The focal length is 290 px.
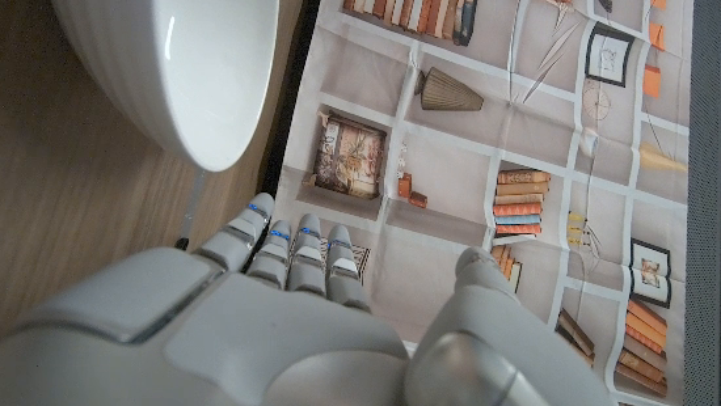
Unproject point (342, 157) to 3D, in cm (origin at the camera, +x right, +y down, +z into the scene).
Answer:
(-3.1, -7.3, 52.5)

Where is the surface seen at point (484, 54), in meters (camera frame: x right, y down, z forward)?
(0.248, -0.273, 0.598)

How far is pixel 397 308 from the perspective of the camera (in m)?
0.518

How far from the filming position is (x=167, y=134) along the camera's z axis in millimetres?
123

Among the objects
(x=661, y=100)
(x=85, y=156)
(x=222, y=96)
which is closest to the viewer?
(x=85, y=156)

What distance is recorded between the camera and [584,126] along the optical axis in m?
0.607

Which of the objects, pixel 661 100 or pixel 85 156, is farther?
pixel 661 100

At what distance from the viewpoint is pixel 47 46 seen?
131 millimetres

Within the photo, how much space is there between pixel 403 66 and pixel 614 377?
694 millimetres

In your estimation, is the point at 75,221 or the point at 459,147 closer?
the point at 75,221

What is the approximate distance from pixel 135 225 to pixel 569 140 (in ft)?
2.352

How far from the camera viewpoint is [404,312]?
0.518 metres

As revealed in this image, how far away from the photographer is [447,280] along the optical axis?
528 millimetres

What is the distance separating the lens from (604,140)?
609mm

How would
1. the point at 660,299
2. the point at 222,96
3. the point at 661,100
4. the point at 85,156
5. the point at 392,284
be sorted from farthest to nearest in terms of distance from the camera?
1. the point at 661,100
2. the point at 660,299
3. the point at 392,284
4. the point at 222,96
5. the point at 85,156

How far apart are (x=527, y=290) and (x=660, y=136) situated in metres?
0.444

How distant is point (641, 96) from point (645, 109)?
0.028m

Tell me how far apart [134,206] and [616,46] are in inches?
35.29

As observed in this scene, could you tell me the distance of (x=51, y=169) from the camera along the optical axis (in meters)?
0.142

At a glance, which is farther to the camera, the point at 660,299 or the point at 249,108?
the point at 660,299

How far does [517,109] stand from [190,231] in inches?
23.70

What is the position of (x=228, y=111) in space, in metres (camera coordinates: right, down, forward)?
(-0.085, -0.054, 0.195)

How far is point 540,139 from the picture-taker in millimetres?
591
